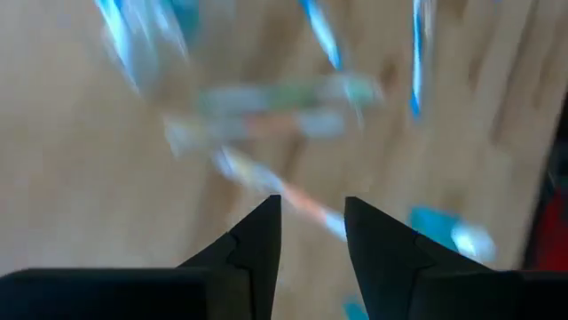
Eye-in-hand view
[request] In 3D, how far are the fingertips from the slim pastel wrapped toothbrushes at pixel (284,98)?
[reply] 21 centimeters.
